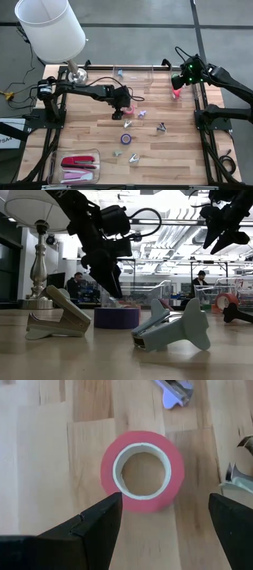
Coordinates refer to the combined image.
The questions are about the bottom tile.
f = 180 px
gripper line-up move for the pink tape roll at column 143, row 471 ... left 1.7cm and up 0.4cm
